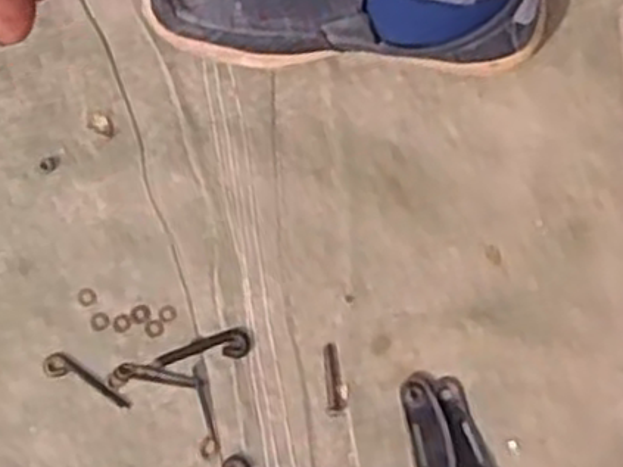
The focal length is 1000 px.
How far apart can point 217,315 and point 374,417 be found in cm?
12.1

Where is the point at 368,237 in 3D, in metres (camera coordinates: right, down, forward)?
(0.038, 0.003, 0.695)

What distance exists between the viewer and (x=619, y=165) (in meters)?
0.73

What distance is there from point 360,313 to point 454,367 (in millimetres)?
71

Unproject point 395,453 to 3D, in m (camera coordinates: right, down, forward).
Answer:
(0.053, 0.141, 0.656)

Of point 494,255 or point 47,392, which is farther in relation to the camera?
point 494,255

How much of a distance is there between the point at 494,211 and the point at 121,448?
30.0 centimetres

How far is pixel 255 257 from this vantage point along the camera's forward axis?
68.0 cm

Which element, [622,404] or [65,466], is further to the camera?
[622,404]

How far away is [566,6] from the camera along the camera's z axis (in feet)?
2.41

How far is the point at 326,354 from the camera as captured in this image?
2.192 ft

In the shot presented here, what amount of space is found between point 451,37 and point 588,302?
0.21 metres

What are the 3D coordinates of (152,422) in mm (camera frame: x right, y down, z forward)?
(-103, 123, 642)

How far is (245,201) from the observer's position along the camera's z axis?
688 mm

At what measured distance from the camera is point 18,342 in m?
0.64

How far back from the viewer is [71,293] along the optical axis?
652mm

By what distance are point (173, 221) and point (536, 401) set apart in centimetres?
26.8

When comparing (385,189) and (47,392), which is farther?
(385,189)

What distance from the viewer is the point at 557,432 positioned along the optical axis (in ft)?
2.23

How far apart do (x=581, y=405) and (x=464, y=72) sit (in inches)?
9.37

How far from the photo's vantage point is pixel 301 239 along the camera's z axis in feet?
2.26
